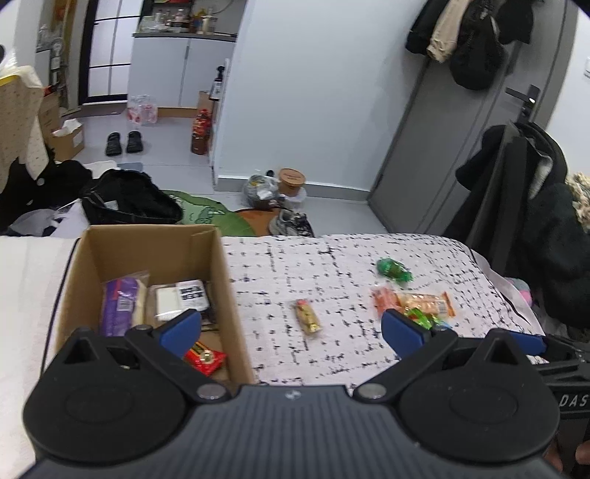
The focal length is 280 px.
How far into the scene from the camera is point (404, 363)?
0.233 feet

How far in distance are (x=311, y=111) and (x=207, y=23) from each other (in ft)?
4.719

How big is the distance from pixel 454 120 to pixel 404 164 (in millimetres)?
399

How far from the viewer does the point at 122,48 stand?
1.764 metres

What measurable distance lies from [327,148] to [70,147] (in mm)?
1561

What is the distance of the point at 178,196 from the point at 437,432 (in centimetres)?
135.7

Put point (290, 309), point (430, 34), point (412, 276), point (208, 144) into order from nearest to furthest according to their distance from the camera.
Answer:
point (290, 309) < point (412, 276) < point (430, 34) < point (208, 144)

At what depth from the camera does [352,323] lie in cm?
35.8

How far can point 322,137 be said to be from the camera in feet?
4.407

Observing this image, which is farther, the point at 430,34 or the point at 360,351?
the point at 430,34

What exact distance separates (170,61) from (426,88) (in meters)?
1.921

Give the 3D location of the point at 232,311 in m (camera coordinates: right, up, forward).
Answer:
(-0.051, -0.055, 0.223)

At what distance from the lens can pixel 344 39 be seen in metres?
0.984

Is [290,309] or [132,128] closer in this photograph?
[290,309]

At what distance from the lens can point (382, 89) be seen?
3.938 feet

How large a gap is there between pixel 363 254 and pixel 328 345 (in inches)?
7.85

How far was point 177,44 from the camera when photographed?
1620 millimetres

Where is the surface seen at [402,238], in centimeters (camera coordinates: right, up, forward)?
(22.9, 1.6, 54.1)

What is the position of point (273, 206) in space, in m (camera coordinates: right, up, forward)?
(-0.094, 0.191, 1.316)

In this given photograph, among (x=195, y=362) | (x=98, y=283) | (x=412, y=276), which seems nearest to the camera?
(x=195, y=362)

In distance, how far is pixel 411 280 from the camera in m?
0.449

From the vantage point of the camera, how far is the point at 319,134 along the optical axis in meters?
1.328

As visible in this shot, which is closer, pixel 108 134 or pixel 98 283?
pixel 98 283
